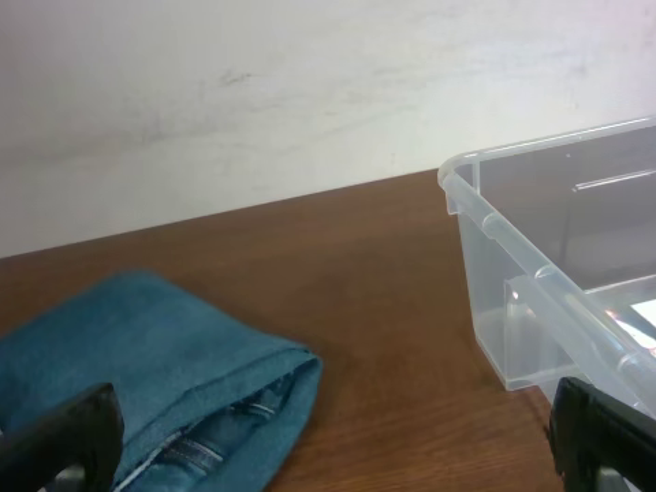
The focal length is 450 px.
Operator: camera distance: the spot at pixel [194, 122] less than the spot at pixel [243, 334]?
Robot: No
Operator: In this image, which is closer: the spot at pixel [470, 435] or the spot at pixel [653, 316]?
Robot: That's the spot at pixel [470, 435].
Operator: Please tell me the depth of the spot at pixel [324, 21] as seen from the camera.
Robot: 53.6 cm or so.
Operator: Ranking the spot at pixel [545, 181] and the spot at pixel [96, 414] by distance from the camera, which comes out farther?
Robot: The spot at pixel [545, 181] is further.
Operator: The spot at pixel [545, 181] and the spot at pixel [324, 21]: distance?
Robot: 36.2 cm
